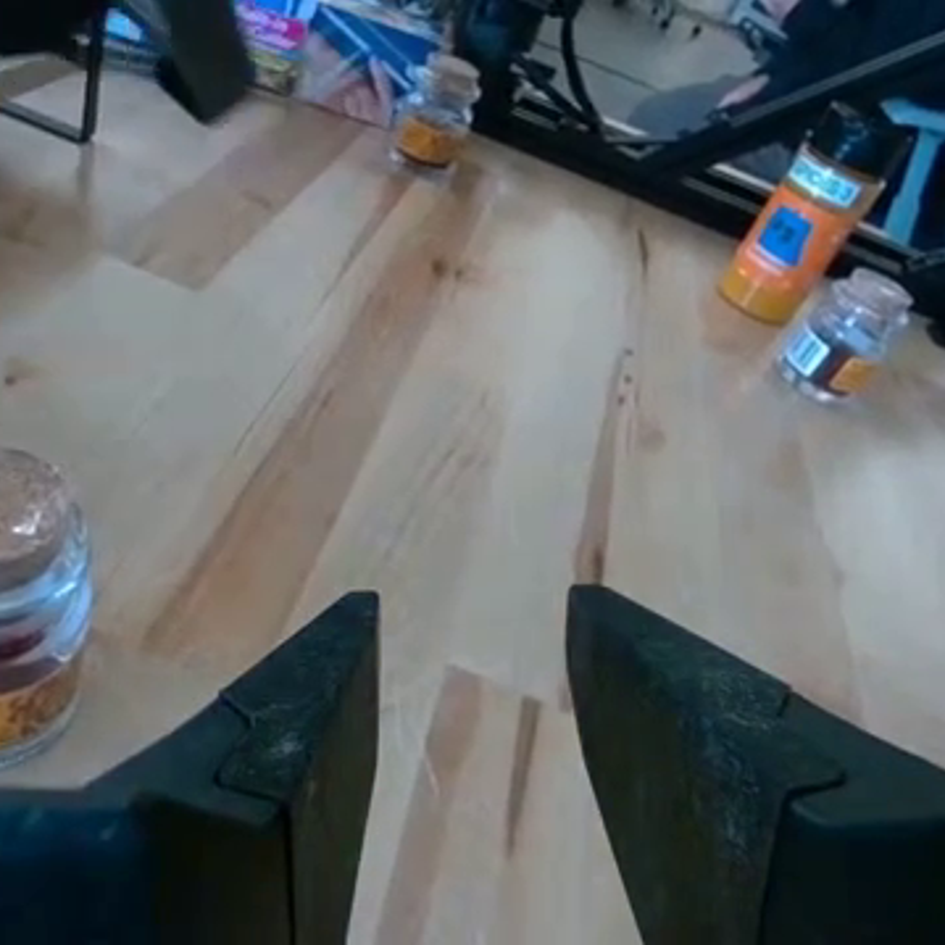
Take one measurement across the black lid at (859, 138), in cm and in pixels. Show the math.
Physical size ≈ 4.9 cm
Edge pixels: (820, 119), (902, 160)
Size in pixels = sqrt((902 - 820)^2 + (160 - 119)^2) = 92 px
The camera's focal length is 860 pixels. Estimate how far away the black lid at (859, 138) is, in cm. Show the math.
Distance = focal length * physical size / size in pixels = 860 * 4.9 / 92 = 45.8 cm
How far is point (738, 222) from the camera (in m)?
0.58
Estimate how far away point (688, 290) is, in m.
0.49
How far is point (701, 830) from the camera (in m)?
0.07
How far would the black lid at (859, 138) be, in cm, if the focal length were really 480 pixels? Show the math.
Distance = focal length * physical size / size in pixels = 480 * 4.9 / 92 = 25.6 cm
